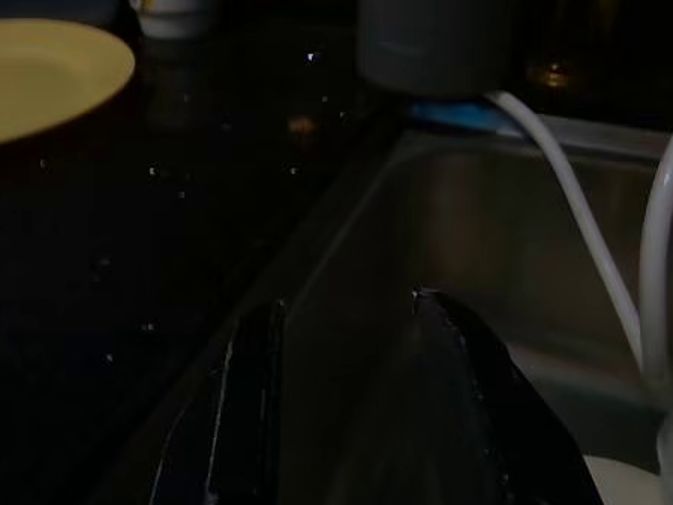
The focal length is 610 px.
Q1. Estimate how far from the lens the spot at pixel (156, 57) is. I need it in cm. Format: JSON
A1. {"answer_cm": 45.2}

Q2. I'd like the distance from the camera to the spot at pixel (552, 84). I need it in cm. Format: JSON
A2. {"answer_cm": 42.0}

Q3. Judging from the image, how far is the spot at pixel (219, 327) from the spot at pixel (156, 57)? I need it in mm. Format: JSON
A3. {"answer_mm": 308}

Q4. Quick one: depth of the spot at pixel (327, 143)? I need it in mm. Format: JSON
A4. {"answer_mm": 344}

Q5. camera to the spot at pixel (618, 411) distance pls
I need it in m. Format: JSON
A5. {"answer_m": 0.429}

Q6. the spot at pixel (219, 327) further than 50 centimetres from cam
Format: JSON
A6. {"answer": false}

